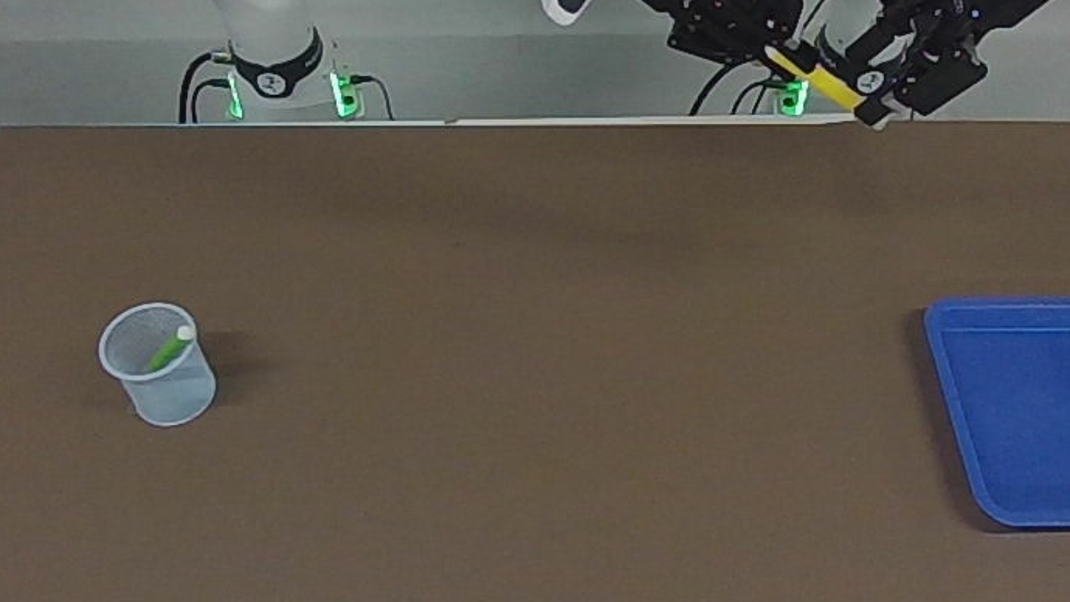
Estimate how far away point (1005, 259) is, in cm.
112.4
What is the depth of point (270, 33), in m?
1.228
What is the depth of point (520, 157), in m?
1.209
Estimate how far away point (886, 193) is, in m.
1.175
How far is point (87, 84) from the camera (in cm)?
194.8
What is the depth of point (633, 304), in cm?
108.0
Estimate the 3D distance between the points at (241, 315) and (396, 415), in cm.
22.3
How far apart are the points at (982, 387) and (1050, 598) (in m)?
0.227
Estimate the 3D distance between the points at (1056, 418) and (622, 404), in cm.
45.2
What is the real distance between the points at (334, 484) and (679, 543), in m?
0.346
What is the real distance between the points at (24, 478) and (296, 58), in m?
0.626
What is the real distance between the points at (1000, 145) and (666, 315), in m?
0.526
